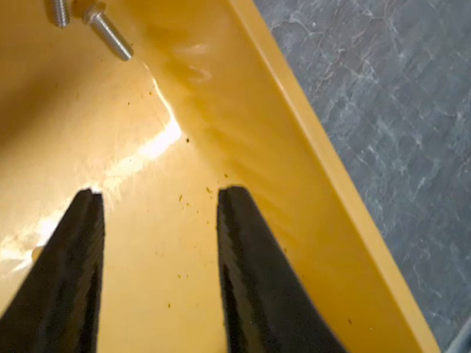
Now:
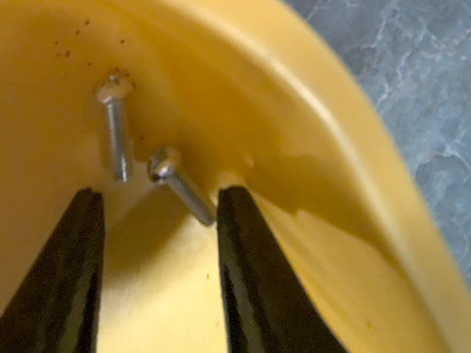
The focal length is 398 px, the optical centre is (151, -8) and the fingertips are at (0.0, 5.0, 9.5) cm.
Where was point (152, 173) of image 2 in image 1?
[85, 22]
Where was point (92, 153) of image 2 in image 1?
[39, 10]
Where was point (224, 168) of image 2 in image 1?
[137, 17]
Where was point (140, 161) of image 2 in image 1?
[77, 17]
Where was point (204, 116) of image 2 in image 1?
out of view
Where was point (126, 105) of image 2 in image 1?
out of view
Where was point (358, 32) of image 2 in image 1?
out of view
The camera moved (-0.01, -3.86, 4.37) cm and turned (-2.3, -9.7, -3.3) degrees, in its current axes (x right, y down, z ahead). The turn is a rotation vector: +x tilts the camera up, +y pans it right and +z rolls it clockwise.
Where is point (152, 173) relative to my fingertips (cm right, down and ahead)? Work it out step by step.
Match in image 1: (85, 22)
Lens distortion: small
Without the rotation = (85, 22) rotated by (2.3, 9.7, 3.3) degrees = (152, 4)
Disparity in y = 4 − 173 = -169 px
Pixels from centre = 4 − (-8) = 12 px
Depth = (focal length × move down − pixels from centre × move ahead) / disparity = (398 × (-3.86) − 12 × 4.37) / (-169) = (-1536.28 − 52.44) / (-169) = -1588.72 / (-169) = 9.4 cm
Right of the camera ≈ 0.0 cm
Down from the camera ≈ 4.0 cm
Offset = (right, down, depth) − fingertips = (0.0, 4.0, 9.4) − (0.0, 5.0, 9.5) = (0.0, -1.0, -0.1) cm
If I closed now, would that point be between the fingertips? yes
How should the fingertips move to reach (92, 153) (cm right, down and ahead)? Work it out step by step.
Match in image 1: (39, 10)
Lens distortion: small
Without the rotation = (39, 10) rotated by (2.3, 9.7, 3.3) degrees = (109, -11)
Disparity in y = -11 − 153 = -164 px
Pixels from centre = -11 − (-8) = -3 px
Depth = (focal length × move down − pixels from centre × move ahead) / disparity = (398 × (-3.86) − (-3) × 4.37) / (-164) = (-1536.28 − (-13.11)) / (-164) = -1523.17 / (-164) = 9.3 cm
Right of the camera ≈ -1.4 cm
Down from the camera ≈ 3.5 cm
Offset = (right, down, depth) − fingertips = (-1.4, 3.5, 9.3) − (0.0, 5.0, 9.5) = (-1.4, -1.5, -0.2) cm
If I closed now, would that point be between the fingertips? maybe
